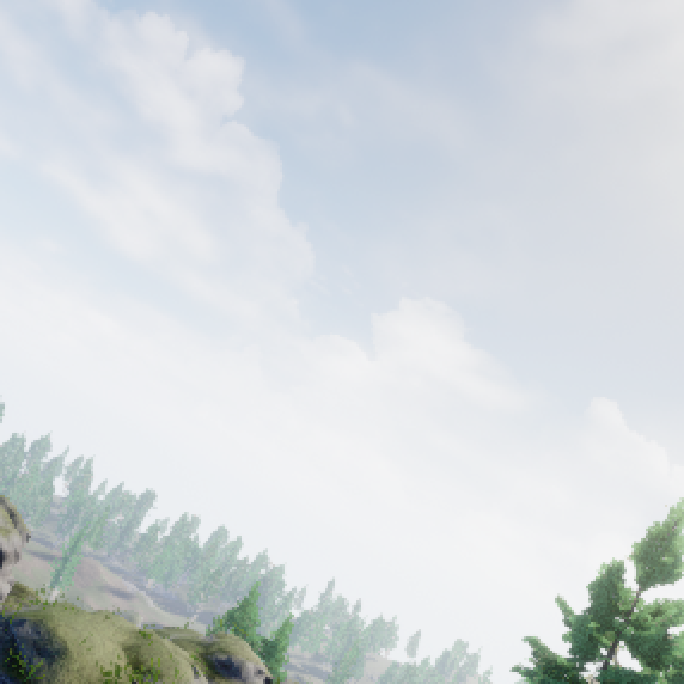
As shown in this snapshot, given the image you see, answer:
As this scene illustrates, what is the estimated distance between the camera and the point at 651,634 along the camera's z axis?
889 inches

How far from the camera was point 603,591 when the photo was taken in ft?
78.3

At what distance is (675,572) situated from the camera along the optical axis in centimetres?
2528

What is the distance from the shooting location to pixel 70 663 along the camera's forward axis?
15.8 metres

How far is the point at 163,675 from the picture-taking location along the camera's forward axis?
1867cm

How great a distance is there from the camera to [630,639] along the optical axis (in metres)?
23.3
